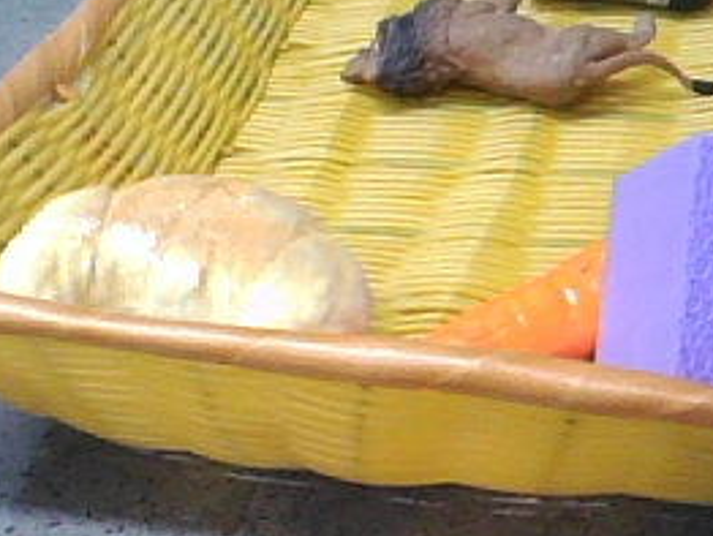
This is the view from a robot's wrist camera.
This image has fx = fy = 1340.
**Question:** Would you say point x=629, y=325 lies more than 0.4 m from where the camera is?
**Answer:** No.

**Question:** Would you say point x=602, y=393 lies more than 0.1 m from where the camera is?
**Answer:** Yes.

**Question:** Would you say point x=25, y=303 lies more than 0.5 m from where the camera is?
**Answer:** No.

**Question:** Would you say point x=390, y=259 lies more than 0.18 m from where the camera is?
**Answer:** Yes.

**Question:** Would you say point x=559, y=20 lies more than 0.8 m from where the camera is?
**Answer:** No.

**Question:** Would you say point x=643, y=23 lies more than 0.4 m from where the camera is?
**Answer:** Yes.

